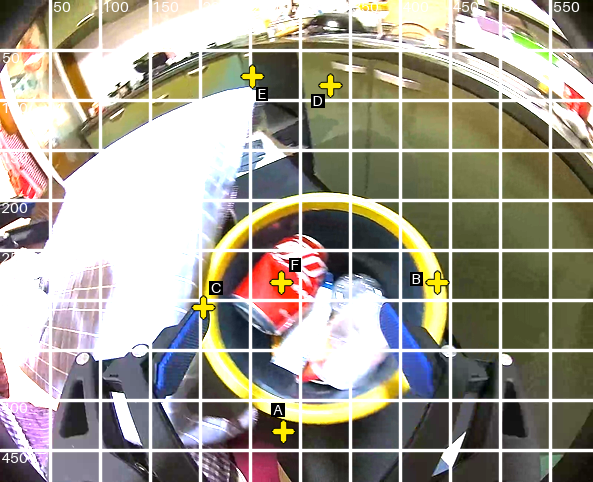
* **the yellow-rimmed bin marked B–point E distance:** 1596 mm
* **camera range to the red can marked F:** 239 mm
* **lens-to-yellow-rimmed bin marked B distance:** 177 mm
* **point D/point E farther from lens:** point E
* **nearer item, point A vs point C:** point C
